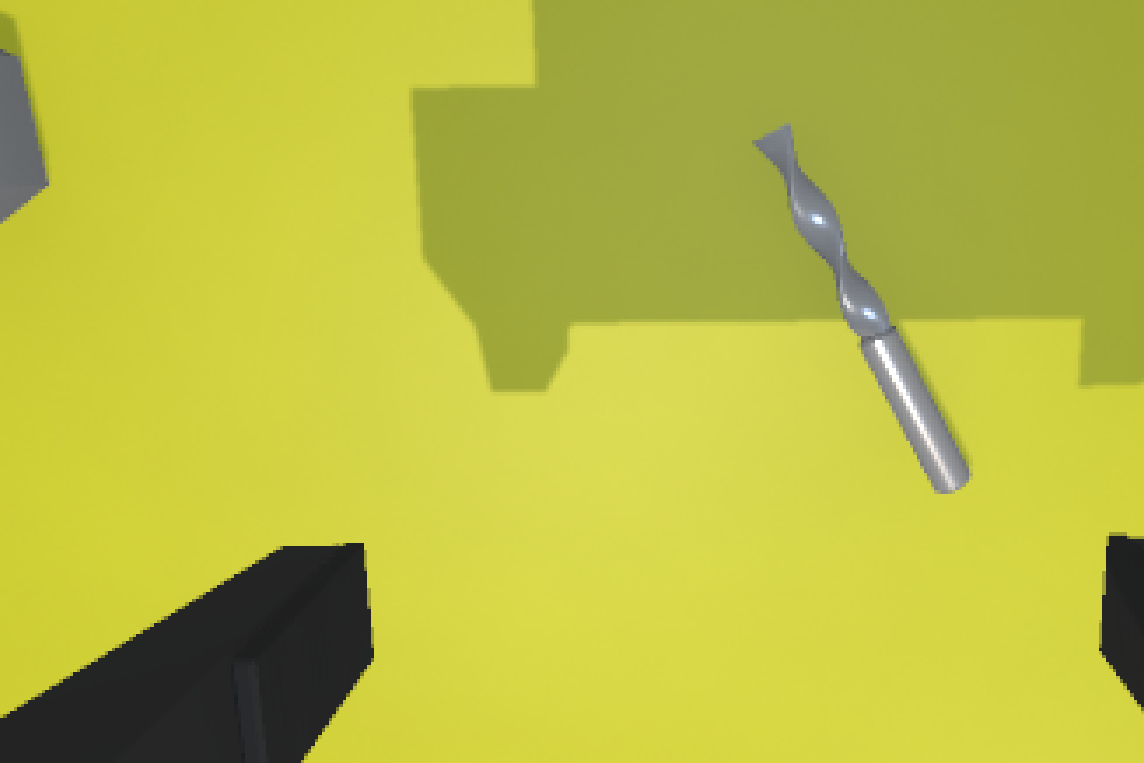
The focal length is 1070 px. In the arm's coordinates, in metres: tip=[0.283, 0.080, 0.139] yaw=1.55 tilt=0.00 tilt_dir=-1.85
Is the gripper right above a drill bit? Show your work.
Drill bit: pixel (869, 323)
Spot straight below the gripper: (734, 436)
Offset right in the picture ~ 0.025 m
Offset up in the picture ~ 0.023 m
Picture right, in the arm's axes = (cos(yaw), sin(yaw)) = (cos(1.55), sin(1.55)) = (0.021, 1.000)
Picture up, in the arm's axes = (-sin(yaw), cos(yaw)) = (-1.000, 0.021)
Move = offset right * picture right + offset up * picture up = 0.025 * (0.021, 1.000) + 0.023 * (-1.000, 0.021) = (-0.022, 0.025) m
Goal = tip + move = (0.283, 0.080) + (-0.022, 0.025) = (0.261, 0.105) m
Distance to move = sqrt((-0.022)**2 + 0.025**2) = 0.033 m
Lined up (within 0.02 m)? 0.033 >= 0.02, so no
